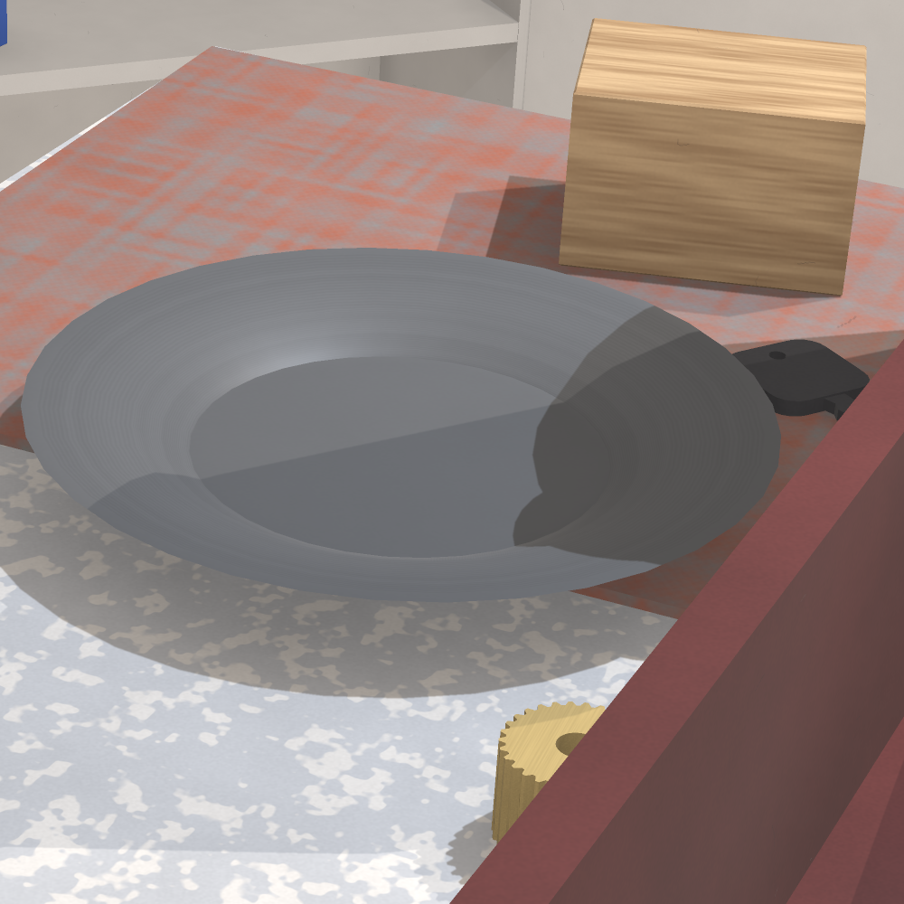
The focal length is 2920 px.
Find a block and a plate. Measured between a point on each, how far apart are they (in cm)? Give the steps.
Block: pixel (714, 156), depth: about 67.2 cm
Plate: pixel (400, 425), depth: about 60.5 cm
Gap in the image plane: about 9.4 cm
Depth gap = 67.2 - 60.5 = 6.7 cm
Distance = sqrt(gap in the image plane^2 + depth gap^2) = sqrt(9.4^2 + 6.7^2) = 11.5 cm
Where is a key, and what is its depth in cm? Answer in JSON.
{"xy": [804, 377], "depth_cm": 63.7}
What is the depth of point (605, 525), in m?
0.562
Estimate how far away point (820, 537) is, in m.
0.430
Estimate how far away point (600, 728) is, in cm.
38.2
